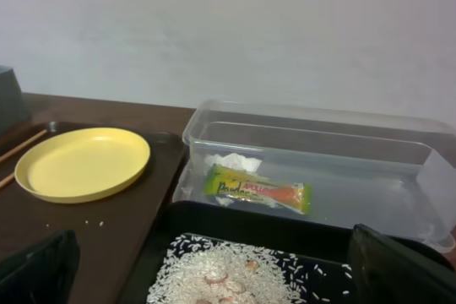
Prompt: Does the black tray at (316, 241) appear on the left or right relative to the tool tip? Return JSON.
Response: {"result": "right"}

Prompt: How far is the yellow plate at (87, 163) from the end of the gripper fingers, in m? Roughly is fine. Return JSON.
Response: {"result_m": 0.37}

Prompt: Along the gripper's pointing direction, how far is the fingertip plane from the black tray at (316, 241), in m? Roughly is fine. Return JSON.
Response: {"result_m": 0.14}

